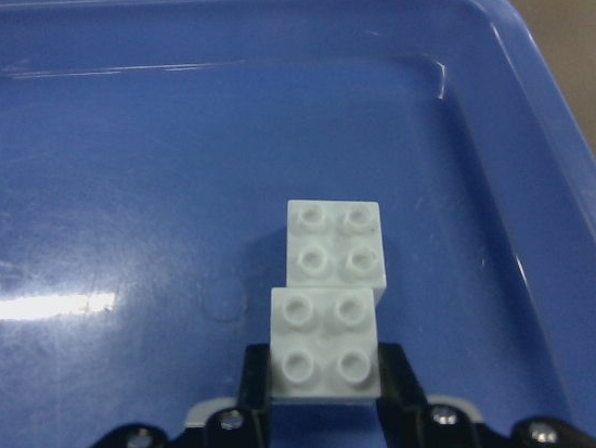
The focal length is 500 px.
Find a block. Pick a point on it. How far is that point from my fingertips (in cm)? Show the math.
Where the fingertips would meet: pixel (323, 375), depth ~ 16.0 cm
Block: pixel (323, 335), depth ~ 14.8 cm
Forward = object depth - fingertip depth = 14.8 - 16.0 = -1.2 cm
Right of the fingertips ~ -0.1 cm
Down from the fingertips ~ -1.6 cm
Straight-line distance = sqrt(forward**2 + right**2 + down**2) = sqrt((-1.2)**2 + (-0.1)**2 + (-1.6)**2) = 2.0 cm
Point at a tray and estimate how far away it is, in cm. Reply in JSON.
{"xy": [133, 129], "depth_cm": 21.6}
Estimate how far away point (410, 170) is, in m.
0.208
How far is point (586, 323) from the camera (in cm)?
15.7
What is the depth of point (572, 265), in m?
0.164
